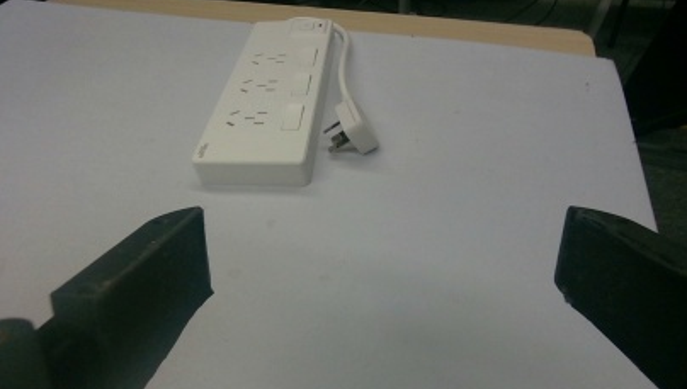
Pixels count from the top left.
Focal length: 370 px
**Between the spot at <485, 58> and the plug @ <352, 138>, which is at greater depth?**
Looks like the spot at <485, 58>.

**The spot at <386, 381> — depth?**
About 19.1 centimetres.

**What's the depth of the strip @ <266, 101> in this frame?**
It's about 31.0 centimetres away.

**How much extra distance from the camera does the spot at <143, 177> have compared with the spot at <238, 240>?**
Roughly 4.5 centimetres farther from the camera.

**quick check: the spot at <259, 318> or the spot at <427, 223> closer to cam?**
The closer one is the spot at <259, 318>.

